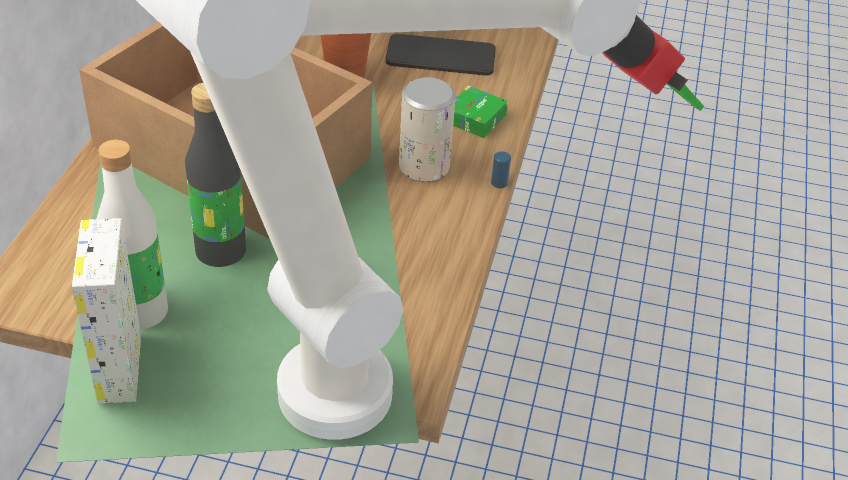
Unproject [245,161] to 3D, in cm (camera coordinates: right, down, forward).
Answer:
(-14.3, -6.3, 93.9)

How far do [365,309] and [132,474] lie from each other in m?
1.18

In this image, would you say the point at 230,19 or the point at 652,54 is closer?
the point at 230,19

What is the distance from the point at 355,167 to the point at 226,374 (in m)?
0.37

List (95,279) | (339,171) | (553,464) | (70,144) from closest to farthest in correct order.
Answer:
(95,279) → (339,171) → (70,144) → (553,464)

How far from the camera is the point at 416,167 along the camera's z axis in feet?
4.88

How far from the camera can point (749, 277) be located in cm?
257.4

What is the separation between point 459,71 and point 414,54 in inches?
2.84

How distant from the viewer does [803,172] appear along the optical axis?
2851 mm

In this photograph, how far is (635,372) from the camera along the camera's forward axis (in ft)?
7.73

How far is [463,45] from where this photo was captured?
1.73 metres

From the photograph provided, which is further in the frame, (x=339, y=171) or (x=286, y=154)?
(x=339, y=171)

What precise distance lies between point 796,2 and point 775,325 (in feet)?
4.40

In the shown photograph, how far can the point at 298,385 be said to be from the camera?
1.21 m

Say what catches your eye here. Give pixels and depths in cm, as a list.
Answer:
- bottle (214, 188): 129.4 cm
- cylinder (501, 169): 148.3 cm

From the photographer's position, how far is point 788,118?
9.875 feet

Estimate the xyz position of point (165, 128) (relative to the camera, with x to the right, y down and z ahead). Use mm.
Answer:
(-310, -134, 1410)

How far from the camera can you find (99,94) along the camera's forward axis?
145.1 centimetres
